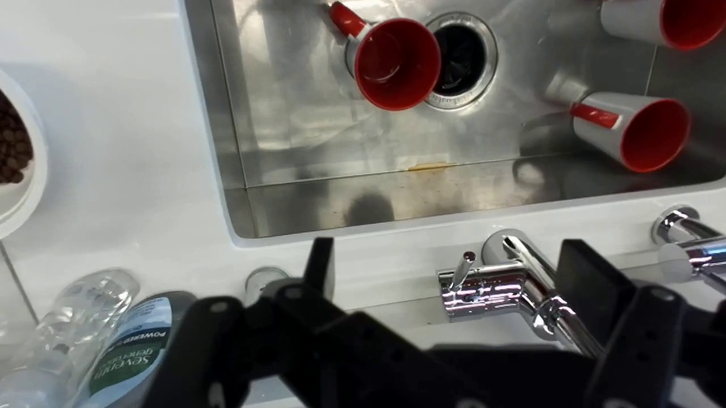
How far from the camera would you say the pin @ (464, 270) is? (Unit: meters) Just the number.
0.332
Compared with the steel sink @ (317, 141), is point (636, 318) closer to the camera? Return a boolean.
true
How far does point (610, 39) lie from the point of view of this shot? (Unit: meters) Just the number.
0.554
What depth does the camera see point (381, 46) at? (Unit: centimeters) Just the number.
48.4
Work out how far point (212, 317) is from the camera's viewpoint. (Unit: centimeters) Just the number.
10.2
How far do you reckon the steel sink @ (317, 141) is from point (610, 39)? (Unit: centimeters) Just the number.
41.3
